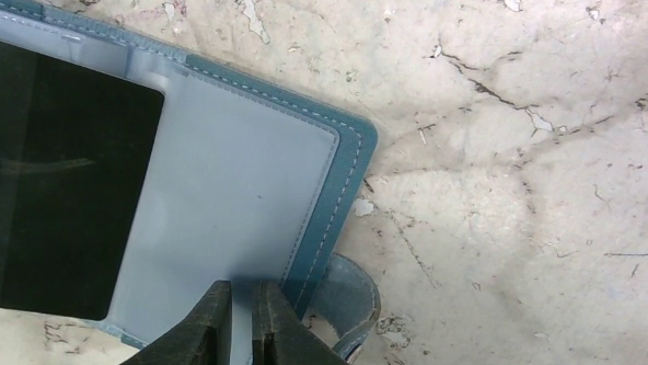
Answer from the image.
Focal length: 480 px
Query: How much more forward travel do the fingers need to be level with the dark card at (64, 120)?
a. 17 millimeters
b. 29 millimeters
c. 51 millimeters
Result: b.
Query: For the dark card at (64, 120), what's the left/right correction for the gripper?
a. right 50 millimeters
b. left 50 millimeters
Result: b.
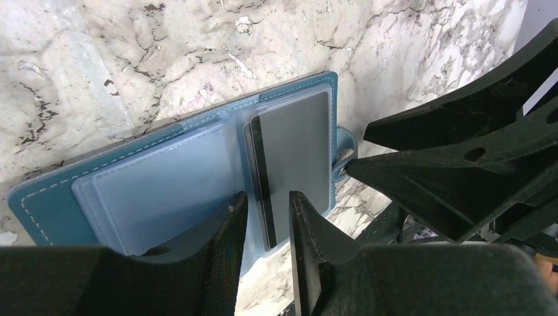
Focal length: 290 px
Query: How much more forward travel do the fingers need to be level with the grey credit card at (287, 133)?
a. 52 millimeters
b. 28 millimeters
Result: b.
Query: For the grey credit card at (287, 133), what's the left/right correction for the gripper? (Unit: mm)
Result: right 11 millimeters
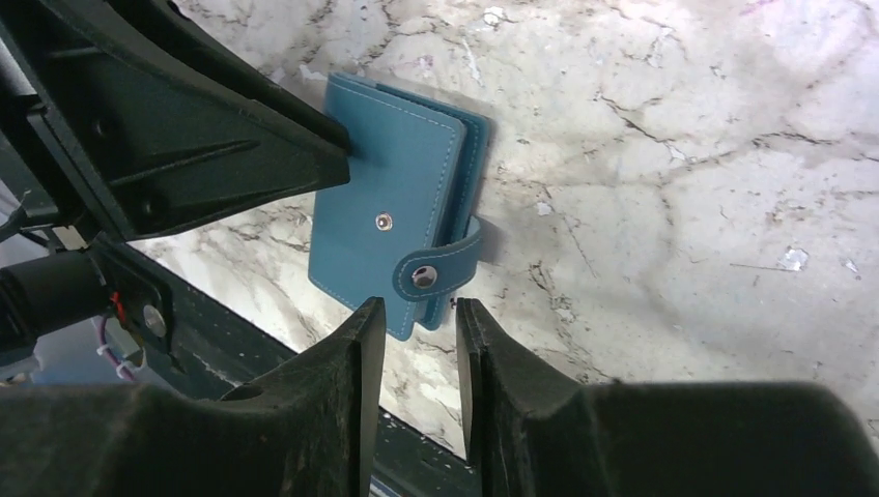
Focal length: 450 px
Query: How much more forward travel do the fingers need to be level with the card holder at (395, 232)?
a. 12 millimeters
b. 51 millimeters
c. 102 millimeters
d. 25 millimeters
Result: b.
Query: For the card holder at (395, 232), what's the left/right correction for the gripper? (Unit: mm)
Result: left 13 millimeters
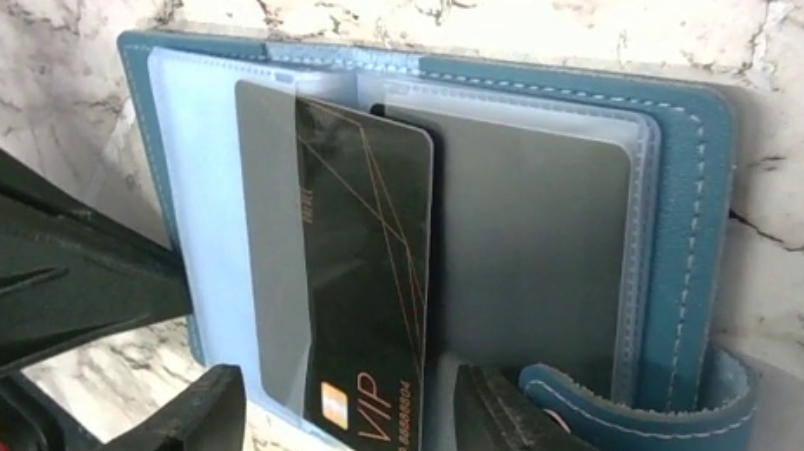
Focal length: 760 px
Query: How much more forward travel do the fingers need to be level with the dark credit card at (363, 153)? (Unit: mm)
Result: 30 millimeters
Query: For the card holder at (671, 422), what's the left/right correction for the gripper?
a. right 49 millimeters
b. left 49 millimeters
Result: a.
